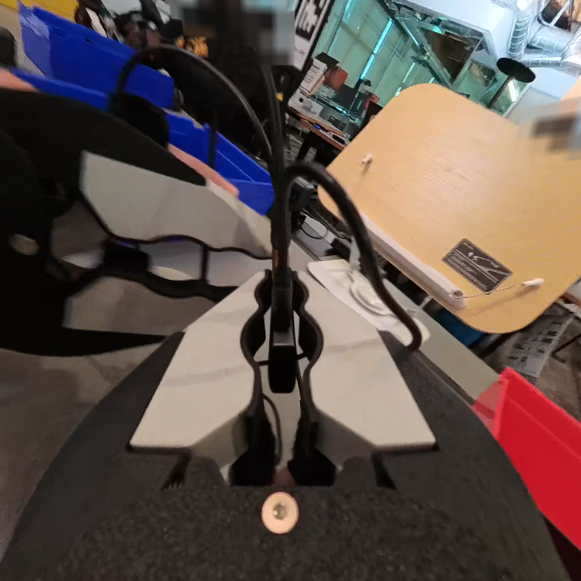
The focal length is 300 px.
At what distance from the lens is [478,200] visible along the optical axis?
1.325ft

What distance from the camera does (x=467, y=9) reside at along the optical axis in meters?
4.22

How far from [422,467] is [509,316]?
15.20 inches

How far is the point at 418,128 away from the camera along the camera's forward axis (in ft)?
1.48

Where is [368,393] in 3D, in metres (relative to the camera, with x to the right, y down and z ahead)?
(0.019, 0.026, 0.074)

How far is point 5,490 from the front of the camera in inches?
6.27

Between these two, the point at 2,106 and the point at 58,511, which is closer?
the point at 58,511

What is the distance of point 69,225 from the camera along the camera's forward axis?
113 millimetres

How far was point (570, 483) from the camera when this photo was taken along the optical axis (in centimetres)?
32.4

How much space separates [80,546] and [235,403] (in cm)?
3.5

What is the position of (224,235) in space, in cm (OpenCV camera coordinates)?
(-2.8, -2.3, 13.0)

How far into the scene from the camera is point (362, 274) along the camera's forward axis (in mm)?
628

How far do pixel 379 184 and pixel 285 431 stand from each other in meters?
0.36

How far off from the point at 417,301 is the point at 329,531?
2272 millimetres

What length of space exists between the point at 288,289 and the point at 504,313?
0.36 meters

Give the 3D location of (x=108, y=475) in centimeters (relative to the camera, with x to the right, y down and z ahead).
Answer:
(-3.5, 3.6, 5.6)

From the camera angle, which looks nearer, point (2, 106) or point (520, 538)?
point (520, 538)

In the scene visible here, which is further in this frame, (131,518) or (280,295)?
(280,295)

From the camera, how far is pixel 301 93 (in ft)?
10.24

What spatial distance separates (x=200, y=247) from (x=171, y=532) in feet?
1.25

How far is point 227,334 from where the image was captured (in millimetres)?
93
